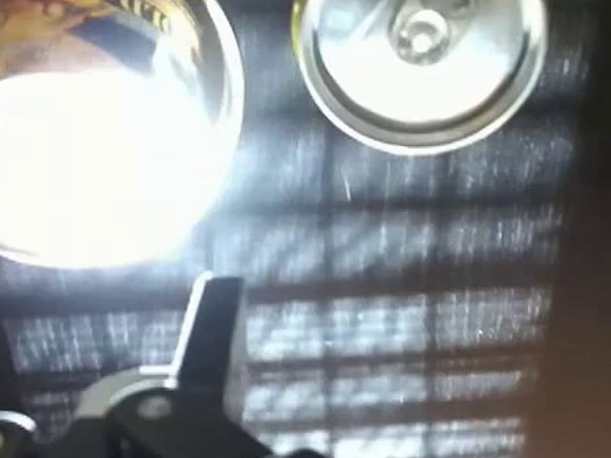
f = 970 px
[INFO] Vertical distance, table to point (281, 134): 0 inches
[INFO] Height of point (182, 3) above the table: 2 inches
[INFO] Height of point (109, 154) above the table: 4 inches
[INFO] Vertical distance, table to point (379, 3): 5 inches
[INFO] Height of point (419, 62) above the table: 5 inches
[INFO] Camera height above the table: 13 inches
